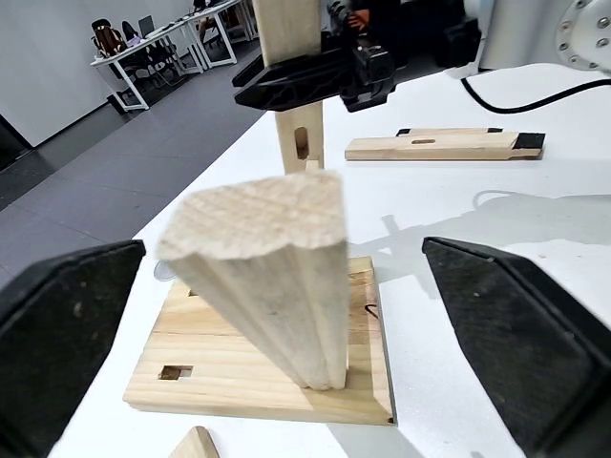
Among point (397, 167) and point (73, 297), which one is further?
point (397, 167)

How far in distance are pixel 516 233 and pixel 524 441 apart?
30.5 cm

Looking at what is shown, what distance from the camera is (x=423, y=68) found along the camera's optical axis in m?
0.19

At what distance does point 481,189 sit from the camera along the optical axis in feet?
1.18

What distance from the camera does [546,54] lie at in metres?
0.18

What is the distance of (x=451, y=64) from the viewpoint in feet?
0.59

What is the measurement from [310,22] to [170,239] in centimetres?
14.9

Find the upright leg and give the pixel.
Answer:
[272,278]

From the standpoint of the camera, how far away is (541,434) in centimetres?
5.4

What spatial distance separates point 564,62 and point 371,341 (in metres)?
0.24

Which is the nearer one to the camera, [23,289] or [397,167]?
[23,289]

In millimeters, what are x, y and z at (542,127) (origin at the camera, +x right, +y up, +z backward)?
(337, 156, -402)

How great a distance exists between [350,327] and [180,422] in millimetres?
170

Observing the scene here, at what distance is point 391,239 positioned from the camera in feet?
1.14

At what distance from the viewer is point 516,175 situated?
0.36 meters

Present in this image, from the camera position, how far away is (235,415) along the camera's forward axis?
0.24m

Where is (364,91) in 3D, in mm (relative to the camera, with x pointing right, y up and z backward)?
(40, 93, -182)

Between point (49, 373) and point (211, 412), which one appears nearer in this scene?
point (49, 373)
